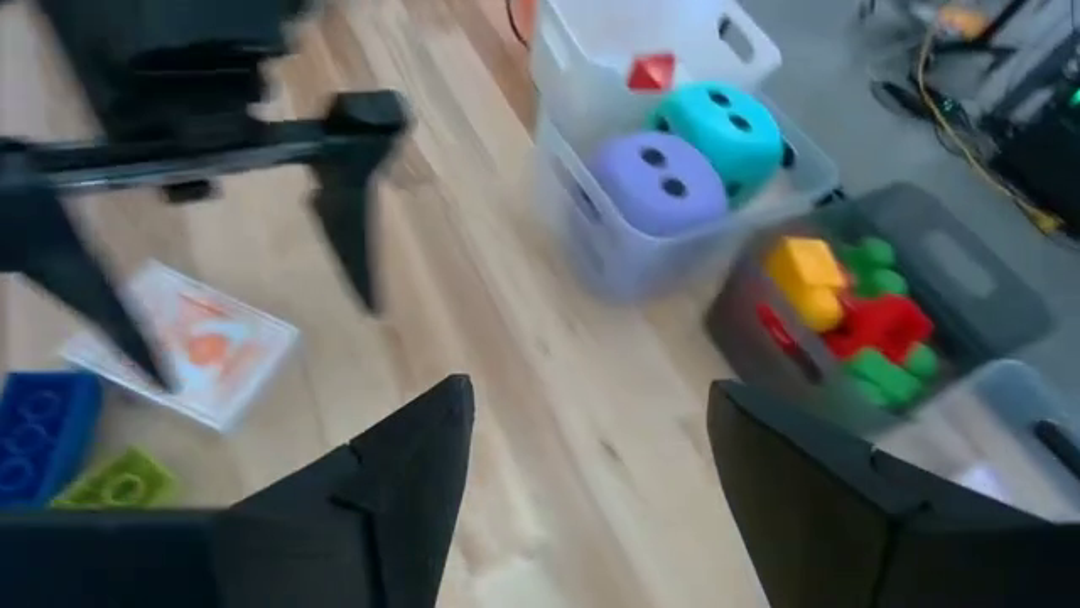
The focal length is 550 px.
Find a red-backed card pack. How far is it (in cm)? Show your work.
Location: (183, 352)
Opposite edges: (152, 401), (207, 285)
Span in the image = √((207 − 152)² + (401 − 285)²) = 128 px
Physical span ≈ 6.8 cm
Depth = focal length × physical span ÷ span in the image = 550 × 6.8 ÷ 128 = 29.2 cm
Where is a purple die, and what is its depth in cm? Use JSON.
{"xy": [650, 174], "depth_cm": 34.3}
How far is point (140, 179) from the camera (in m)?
0.20
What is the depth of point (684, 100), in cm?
39.8
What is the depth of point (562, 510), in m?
0.30
